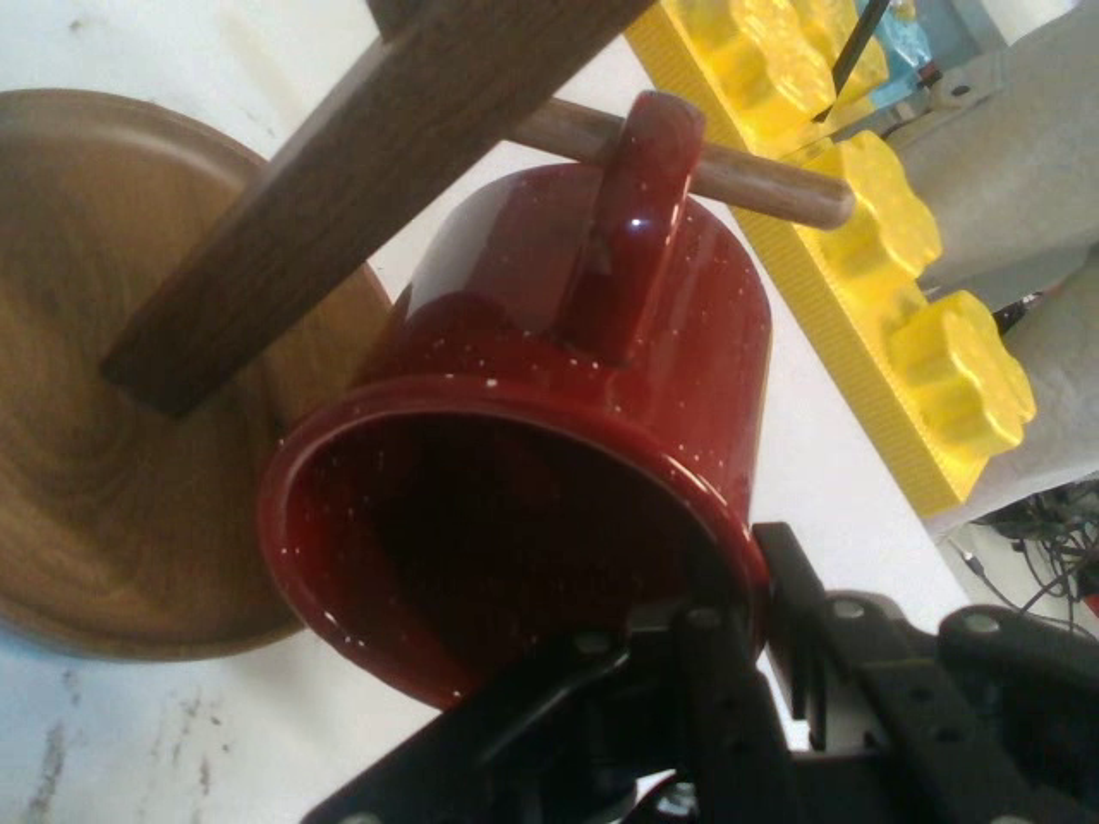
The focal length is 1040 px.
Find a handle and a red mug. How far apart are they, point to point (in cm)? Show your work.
Handle: pixel (649, 167), depth ≈ 15.6 cm
Red mug: pixel (533, 467), depth ≈ 23.7 cm
Offset across the image ≈ 5.3 cm
Depth offset = 23.7 − 15.6 = 8.1 cm
Distance = √(offset across the image² + depth offset²) = √(5.3² + 8.1²) = 9.7 cm
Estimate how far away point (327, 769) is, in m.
0.25
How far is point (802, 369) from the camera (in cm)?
47.5
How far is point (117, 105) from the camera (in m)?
0.27
